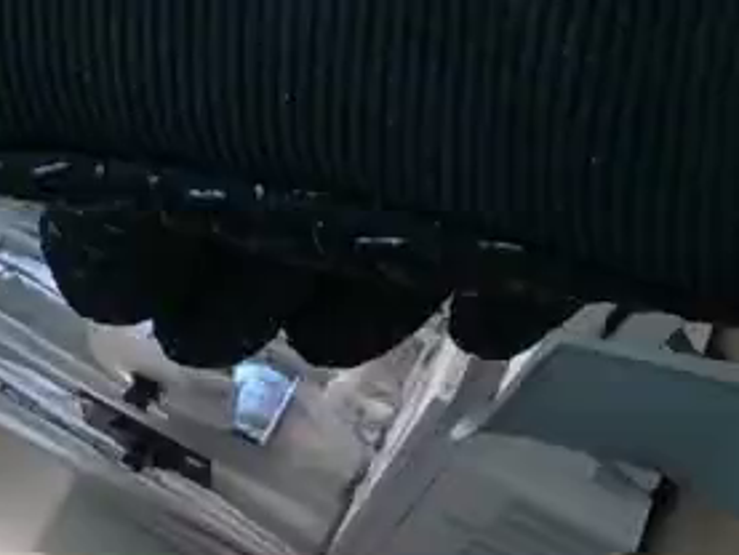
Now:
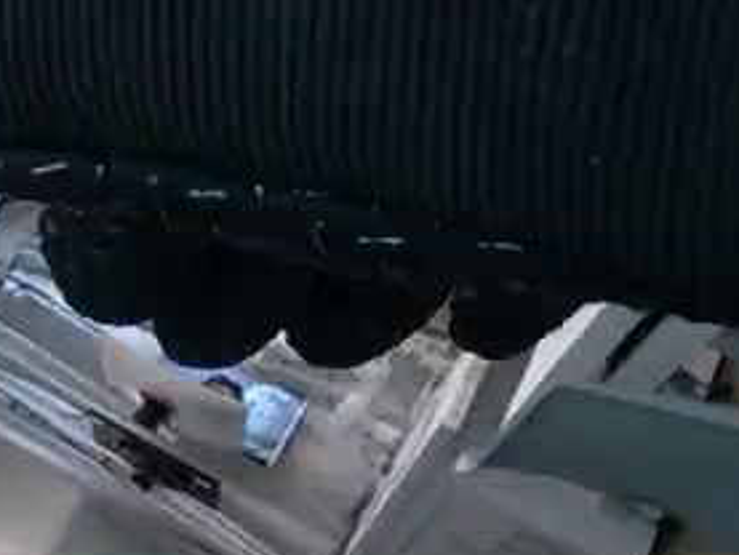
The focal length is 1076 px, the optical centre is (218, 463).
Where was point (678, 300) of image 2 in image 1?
on the gripper
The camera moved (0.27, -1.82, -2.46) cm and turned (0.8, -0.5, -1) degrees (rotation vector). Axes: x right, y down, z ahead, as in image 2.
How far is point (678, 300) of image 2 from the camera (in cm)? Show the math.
In image 1: it moves with the camera, so can't triangulate
Depth ≈ 7.1 cm
